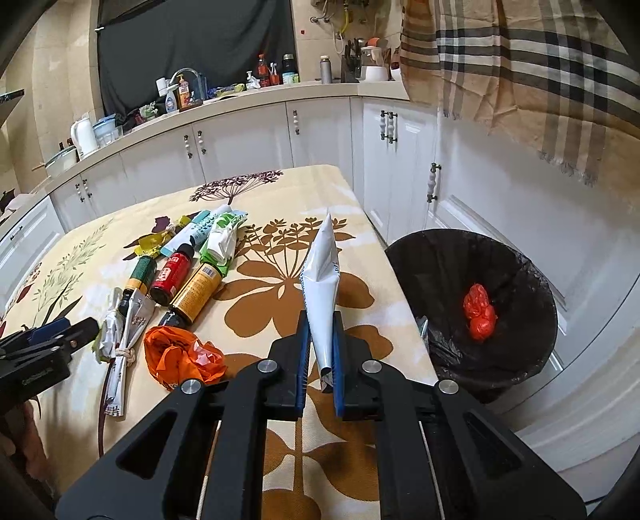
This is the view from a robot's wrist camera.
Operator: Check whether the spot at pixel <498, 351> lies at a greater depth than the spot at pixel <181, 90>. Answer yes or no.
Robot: No.
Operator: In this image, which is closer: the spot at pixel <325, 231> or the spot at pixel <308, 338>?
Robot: spot at pixel <308, 338>
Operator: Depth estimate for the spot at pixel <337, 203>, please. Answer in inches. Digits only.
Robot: 11.8
